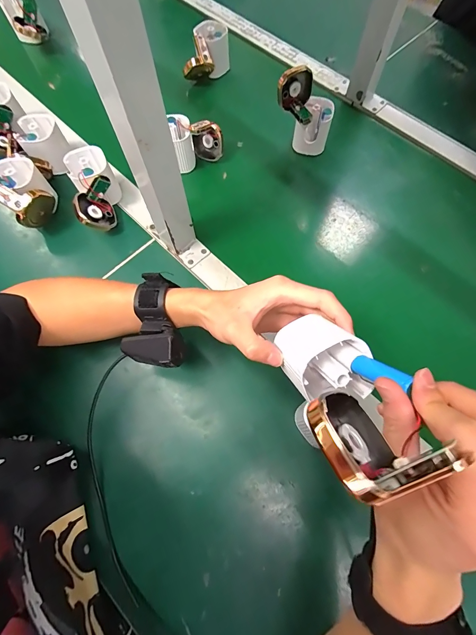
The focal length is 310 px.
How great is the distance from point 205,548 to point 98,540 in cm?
10.9

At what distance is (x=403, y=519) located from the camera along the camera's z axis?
0.548ft

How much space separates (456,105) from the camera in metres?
0.599

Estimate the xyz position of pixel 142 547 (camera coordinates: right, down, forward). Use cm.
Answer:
(-9.7, 23.4, 32.7)

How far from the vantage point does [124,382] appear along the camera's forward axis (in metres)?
0.399

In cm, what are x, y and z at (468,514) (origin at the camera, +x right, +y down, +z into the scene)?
(10.2, 8.7, 13.7)

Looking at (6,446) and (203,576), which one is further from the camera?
(203,576)

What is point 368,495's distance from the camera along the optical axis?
14.2 cm

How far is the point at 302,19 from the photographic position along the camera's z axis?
754mm

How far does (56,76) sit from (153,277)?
0.644 m

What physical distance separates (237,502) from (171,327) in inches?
7.97

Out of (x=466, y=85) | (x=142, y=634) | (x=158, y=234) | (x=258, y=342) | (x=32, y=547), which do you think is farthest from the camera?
(x=466, y=85)

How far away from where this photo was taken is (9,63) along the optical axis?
883 mm

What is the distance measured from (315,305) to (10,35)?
1.106 meters

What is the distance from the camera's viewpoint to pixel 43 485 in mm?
297

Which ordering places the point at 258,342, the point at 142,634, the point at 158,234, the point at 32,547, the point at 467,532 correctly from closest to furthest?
the point at 467,532 → the point at 258,342 → the point at 32,547 → the point at 142,634 → the point at 158,234

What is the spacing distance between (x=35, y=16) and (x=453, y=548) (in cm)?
97.5

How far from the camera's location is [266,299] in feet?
0.873

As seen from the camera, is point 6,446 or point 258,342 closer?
point 258,342

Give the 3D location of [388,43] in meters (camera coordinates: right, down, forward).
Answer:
(0.238, -0.433, 0.479)

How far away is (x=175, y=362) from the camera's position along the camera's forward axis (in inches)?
12.19

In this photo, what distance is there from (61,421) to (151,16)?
3.218ft

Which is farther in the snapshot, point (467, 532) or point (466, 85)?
point (466, 85)
